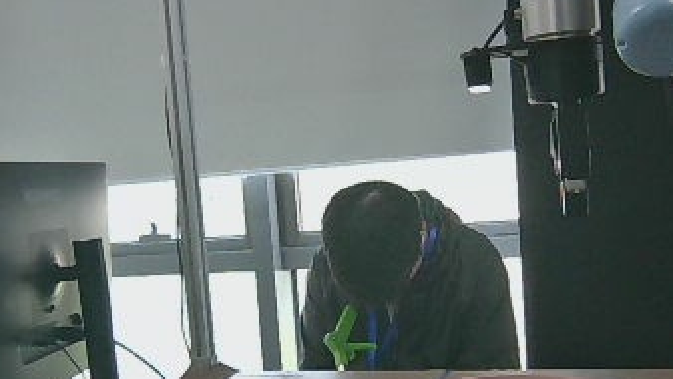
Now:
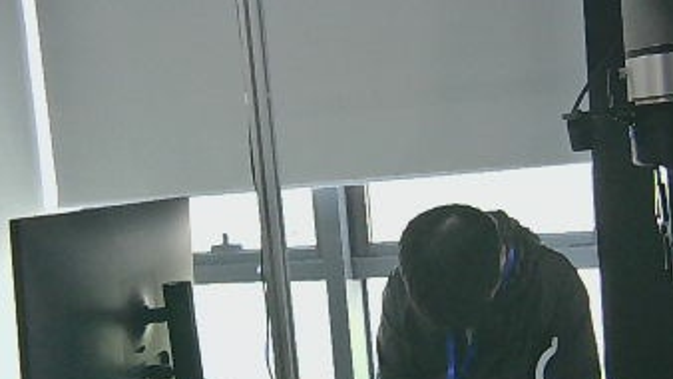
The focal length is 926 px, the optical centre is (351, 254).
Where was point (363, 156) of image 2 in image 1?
[288, 141]
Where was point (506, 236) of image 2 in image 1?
[428, 214]
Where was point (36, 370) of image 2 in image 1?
out of view
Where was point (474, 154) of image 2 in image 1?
[401, 142]
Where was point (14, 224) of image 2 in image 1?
out of view
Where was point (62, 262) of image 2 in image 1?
out of view
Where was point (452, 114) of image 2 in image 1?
[379, 102]
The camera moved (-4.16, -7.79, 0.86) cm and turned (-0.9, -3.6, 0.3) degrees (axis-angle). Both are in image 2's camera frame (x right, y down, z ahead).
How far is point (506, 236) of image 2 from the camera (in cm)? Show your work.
Match in image 1: (428, 214)
Lens distortion: small
Without the rotation = (428, 214) rotated by (0.9, 3.6, -0.3) degrees = (487, 199)
Shift in y = 199 - 236 = -37 px
Pixels from centre = 199 - 254 = -55 px
Depth = (focal length * move down - pixels from centre * move ahead) / shift = (926 * (-7.79) - (-55) * 0.86) / (-37) = (-7213.54 - (-47.3)) / (-37) = -7166.24 / (-37) = 193.7 cm
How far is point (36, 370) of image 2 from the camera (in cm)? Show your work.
Match in image 1: out of view, so can't triangulate
Estimated depth: about 107.6 cm
